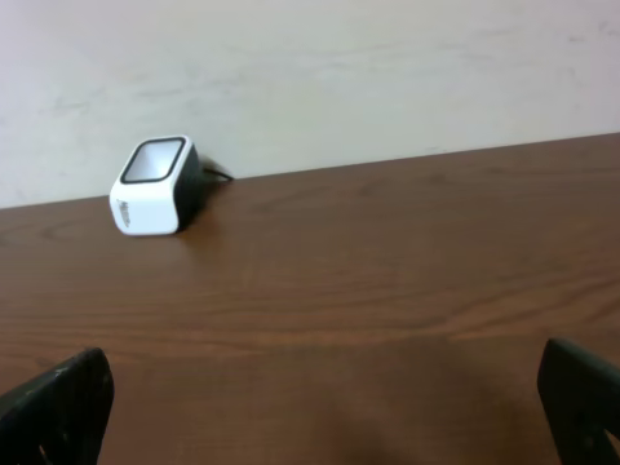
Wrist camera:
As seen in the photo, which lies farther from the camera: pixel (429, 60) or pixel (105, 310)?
Pixel (429, 60)
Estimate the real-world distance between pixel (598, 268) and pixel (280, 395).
28.1 cm
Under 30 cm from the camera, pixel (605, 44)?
No
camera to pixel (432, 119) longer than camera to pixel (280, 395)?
Yes
